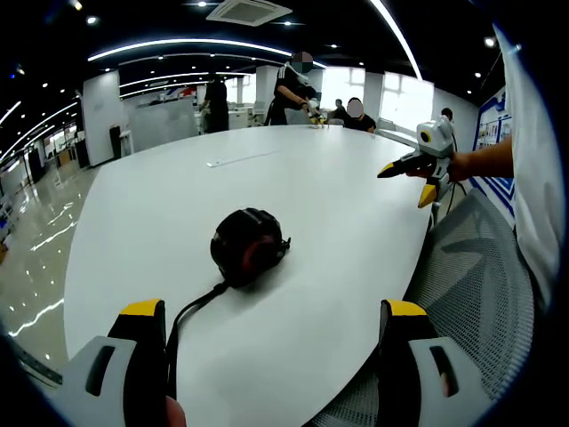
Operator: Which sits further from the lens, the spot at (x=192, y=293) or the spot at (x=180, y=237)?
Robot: spot at (x=180, y=237)
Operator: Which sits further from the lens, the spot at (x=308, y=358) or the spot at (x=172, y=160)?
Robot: spot at (x=172, y=160)
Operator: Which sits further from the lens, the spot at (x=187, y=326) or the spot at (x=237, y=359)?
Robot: spot at (x=187, y=326)
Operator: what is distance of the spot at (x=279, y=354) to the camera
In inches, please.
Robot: 5.9
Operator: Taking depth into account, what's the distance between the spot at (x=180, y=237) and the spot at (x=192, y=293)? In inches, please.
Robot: 4.6
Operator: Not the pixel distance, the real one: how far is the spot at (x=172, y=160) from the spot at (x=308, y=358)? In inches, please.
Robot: 28.8
